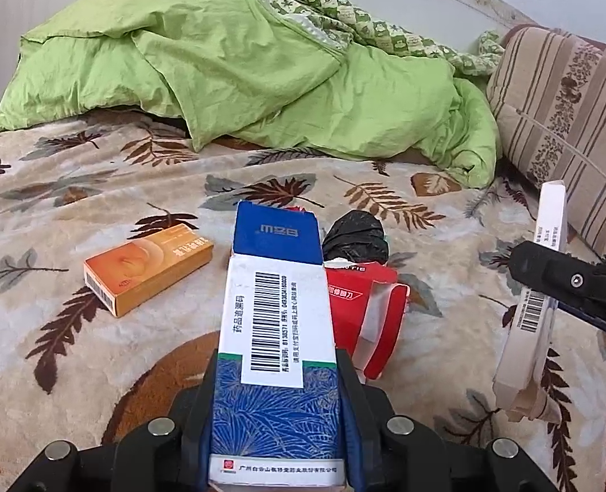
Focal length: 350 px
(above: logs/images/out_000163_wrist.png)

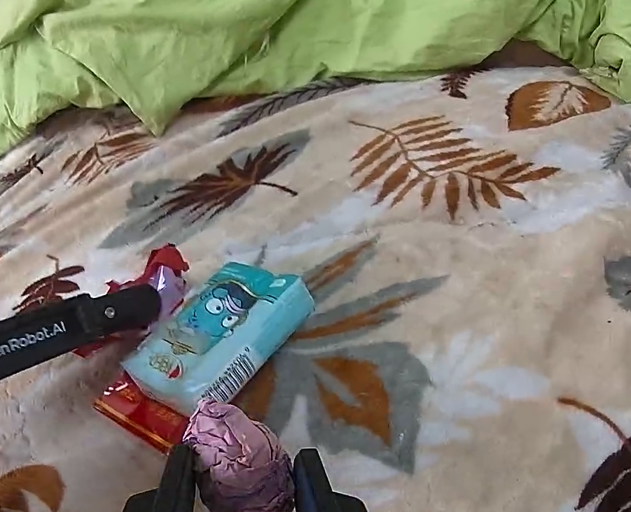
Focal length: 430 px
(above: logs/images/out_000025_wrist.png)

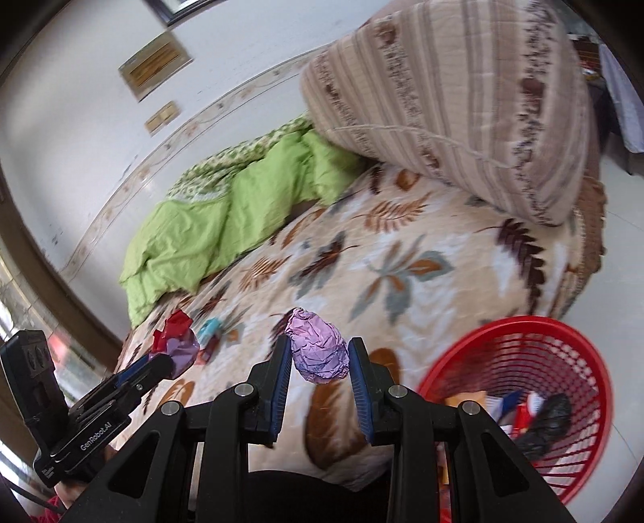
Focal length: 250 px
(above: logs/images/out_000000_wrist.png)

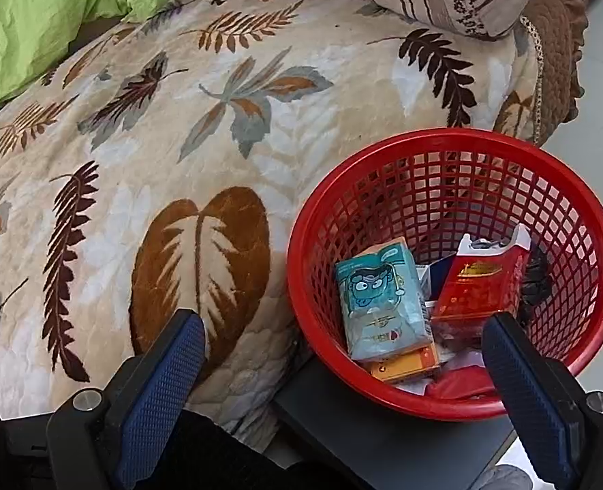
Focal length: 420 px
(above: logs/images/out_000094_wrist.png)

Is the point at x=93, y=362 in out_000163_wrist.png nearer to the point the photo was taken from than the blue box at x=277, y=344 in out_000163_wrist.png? no
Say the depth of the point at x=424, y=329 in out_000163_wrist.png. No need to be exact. 28 cm
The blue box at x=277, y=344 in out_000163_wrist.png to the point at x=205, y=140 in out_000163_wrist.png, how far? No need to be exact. 50 cm
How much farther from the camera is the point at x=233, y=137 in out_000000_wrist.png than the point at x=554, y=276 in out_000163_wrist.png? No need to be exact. 82 cm
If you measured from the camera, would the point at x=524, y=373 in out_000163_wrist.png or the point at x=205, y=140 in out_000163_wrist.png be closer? the point at x=524, y=373 in out_000163_wrist.png
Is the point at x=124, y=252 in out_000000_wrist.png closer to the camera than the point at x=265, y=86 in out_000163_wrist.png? no
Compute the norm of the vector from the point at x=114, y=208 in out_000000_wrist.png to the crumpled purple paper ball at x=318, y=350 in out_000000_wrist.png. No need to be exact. 134 cm
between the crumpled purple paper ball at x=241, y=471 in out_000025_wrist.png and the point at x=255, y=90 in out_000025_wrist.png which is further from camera the point at x=255, y=90 in out_000025_wrist.png
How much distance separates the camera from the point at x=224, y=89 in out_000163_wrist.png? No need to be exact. 53 cm
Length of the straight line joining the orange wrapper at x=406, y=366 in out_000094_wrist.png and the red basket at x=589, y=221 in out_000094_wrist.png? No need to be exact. 16 cm
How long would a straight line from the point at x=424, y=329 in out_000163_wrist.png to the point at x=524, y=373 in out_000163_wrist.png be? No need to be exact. 18 cm
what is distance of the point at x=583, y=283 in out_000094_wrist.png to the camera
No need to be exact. 23 cm
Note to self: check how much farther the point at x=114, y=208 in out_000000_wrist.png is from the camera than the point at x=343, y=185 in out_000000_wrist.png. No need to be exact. 20 cm
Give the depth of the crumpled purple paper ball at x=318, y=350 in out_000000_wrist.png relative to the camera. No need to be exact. 12 cm
